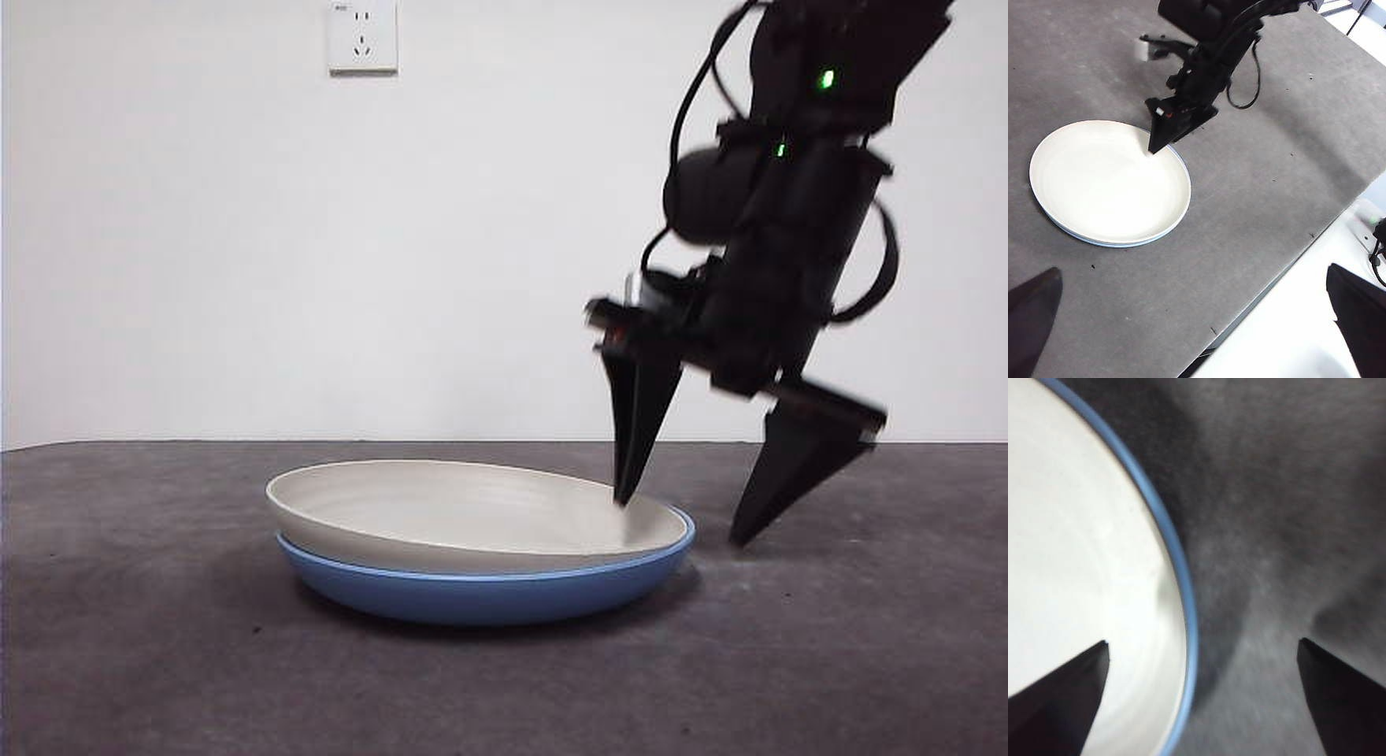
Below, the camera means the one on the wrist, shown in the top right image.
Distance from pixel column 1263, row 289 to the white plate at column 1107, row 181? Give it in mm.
253
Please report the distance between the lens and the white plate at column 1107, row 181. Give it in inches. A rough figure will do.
19
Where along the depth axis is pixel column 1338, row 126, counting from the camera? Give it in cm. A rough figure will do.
72
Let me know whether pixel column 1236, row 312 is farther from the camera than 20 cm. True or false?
True.
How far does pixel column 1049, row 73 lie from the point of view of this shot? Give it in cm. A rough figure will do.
58
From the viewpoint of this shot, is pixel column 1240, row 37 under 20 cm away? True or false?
False.
